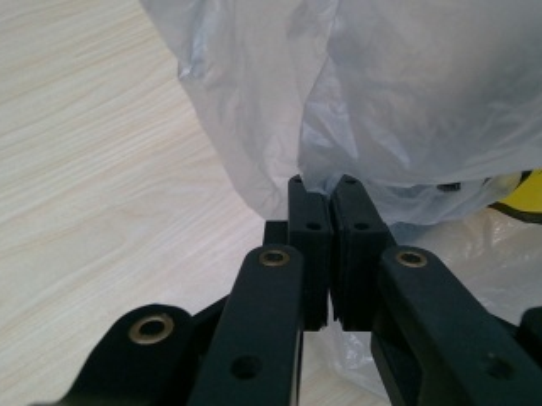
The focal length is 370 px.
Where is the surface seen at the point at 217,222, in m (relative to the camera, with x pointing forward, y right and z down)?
(0.229, -0.032, 0.012)

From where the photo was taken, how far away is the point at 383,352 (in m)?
0.077

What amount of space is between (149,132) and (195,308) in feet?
0.446

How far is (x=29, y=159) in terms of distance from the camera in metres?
0.268

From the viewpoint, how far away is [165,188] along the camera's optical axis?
245 millimetres

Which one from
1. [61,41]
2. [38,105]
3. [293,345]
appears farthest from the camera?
[61,41]

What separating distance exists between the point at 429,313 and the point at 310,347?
13.9cm

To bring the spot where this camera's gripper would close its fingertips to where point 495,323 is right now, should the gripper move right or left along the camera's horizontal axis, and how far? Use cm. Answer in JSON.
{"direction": "right", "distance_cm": 1.8}

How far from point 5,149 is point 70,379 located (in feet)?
0.580

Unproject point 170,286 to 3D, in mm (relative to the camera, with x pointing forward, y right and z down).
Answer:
(211, -57, 47)

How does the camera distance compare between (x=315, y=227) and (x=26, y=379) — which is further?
(x=26, y=379)

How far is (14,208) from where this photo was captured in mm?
248

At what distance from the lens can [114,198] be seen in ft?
0.802

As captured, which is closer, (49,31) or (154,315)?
(154,315)

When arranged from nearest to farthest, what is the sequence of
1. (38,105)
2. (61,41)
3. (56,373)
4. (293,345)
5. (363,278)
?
(293,345), (363,278), (56,373), (38,105), (61,41)

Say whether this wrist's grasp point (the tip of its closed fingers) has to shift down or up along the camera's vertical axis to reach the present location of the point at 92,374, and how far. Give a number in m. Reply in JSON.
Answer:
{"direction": "down", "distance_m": 0.018}

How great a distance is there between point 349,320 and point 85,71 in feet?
1.031

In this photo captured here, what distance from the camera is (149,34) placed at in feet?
1.087

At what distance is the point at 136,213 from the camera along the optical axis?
23.7 centimetres

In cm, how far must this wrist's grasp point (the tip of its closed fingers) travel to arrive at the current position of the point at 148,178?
17.2

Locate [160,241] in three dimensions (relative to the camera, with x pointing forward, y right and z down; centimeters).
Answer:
(22.6, -6.6, 2.3)

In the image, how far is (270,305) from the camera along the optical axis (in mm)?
63

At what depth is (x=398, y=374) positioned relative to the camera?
2.78 inches

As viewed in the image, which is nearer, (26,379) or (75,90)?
(26,379)

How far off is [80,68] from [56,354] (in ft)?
0.750

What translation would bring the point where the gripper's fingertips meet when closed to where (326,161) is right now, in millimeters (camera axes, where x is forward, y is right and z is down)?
(8, 0, -20)

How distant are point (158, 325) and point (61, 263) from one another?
192 mm
